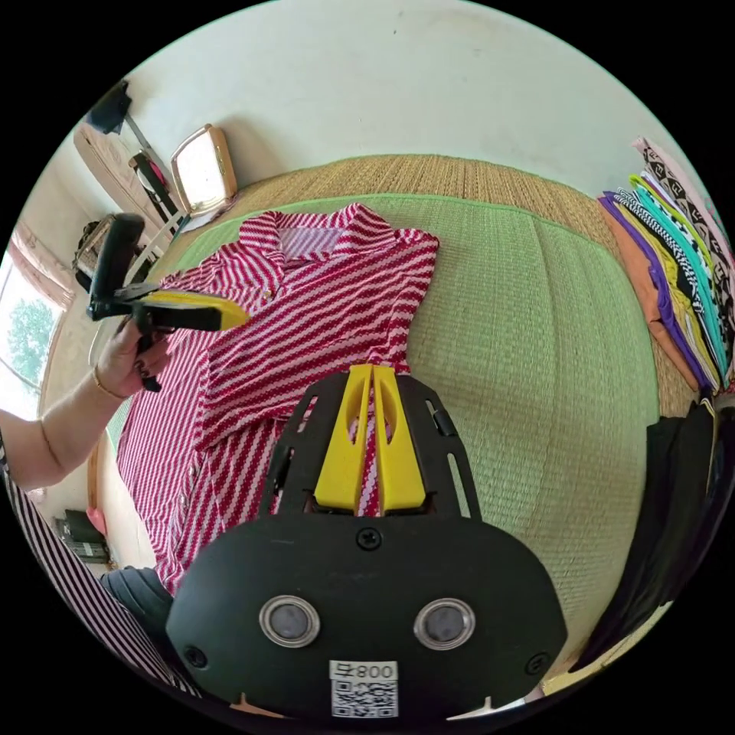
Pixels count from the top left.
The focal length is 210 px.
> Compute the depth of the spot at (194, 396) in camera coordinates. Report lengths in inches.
8.9 in.
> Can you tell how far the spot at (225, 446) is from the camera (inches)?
7.3 in.
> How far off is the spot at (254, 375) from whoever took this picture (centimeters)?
21.2 cm.
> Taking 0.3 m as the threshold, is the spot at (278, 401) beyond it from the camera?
No.
